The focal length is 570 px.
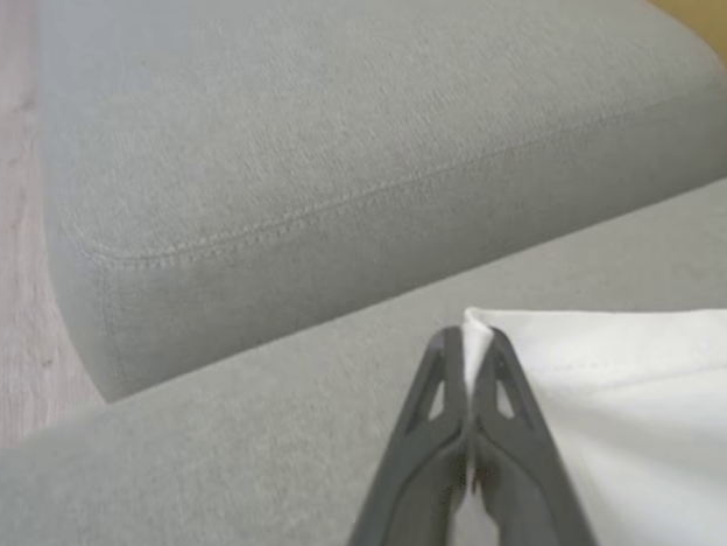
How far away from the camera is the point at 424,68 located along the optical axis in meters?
0.425

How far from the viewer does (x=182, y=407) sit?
248 millimetres

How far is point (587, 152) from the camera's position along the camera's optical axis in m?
0.409

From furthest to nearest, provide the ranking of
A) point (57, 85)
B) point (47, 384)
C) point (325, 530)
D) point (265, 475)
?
point (47, 384)
point (57, 85)
point (265, 475)
point (325, 530)

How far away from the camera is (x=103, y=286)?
37.7 centimetres

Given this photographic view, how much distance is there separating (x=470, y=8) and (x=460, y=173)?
0.174 meters

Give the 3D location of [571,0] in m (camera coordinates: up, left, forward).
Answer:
(0.244, -0.184, 0.491)

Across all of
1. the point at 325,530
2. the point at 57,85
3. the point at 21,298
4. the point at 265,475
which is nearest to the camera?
the point at 325,530

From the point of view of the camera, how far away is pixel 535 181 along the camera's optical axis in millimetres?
402

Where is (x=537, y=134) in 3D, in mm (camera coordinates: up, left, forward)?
(100, -125, 401)

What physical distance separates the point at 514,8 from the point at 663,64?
0.436 ft

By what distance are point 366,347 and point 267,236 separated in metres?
0.142

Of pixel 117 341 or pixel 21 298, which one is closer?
pixel 117 341

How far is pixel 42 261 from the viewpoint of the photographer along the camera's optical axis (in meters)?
0.880

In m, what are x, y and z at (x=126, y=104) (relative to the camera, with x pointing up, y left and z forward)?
(0.119, 0.166, 0.442)

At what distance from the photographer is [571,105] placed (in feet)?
1.341

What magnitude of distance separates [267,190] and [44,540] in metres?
0.225

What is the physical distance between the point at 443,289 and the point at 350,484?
4.48 inches

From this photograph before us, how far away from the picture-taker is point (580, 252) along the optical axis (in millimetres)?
280

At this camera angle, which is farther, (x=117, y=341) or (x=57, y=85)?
(x=57, y=85)

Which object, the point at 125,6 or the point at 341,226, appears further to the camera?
the point at 125,6

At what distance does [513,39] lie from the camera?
445 millimetres

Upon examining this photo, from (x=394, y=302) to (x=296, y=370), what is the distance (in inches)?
2.30
